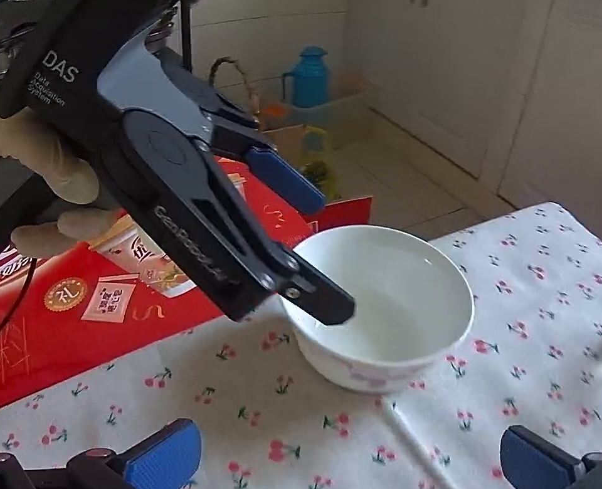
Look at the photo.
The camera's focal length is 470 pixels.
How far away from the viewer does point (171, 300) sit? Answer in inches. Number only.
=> 13.8
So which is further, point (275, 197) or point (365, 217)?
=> point (365, 217)
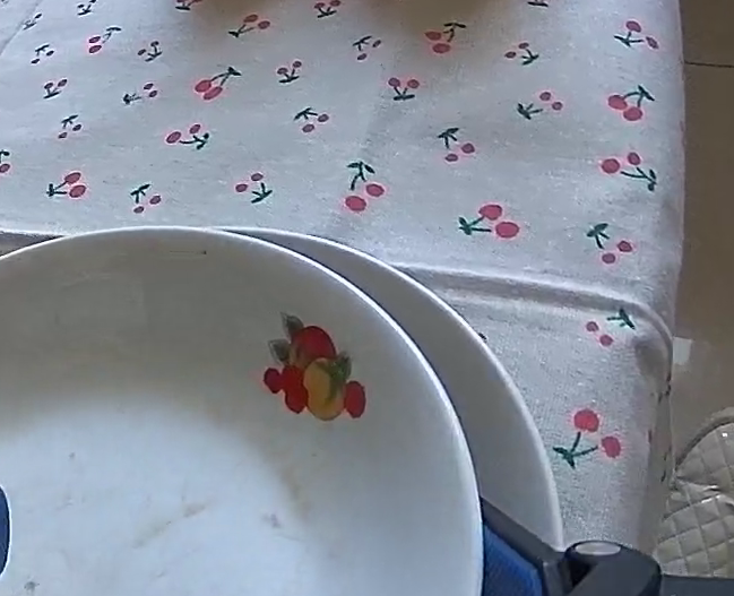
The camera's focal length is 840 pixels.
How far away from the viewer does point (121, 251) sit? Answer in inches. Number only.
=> 6.6
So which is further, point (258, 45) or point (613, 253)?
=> point (258, 45)
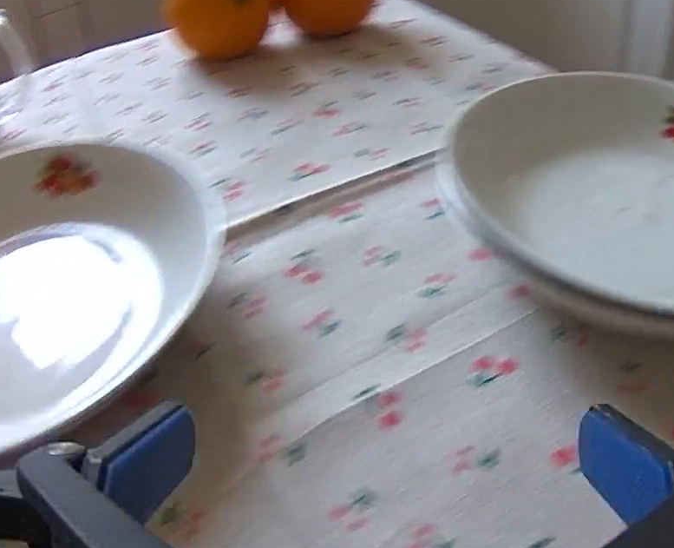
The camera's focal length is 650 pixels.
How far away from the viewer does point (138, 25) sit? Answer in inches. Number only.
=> 42.7
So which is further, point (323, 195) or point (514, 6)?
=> point (514, 6)
